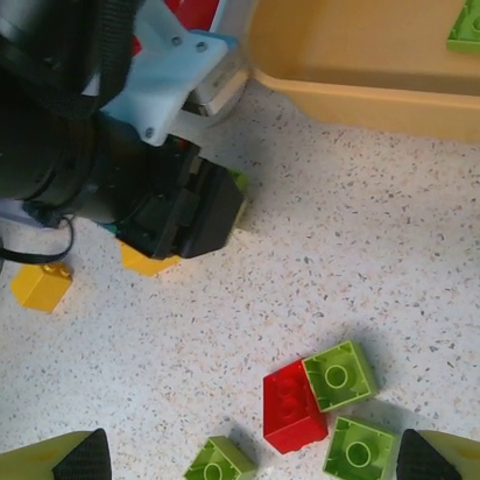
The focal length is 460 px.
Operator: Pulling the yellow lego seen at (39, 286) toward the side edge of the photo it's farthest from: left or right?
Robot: right
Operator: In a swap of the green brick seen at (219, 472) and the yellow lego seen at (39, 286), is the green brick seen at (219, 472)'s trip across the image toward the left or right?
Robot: left
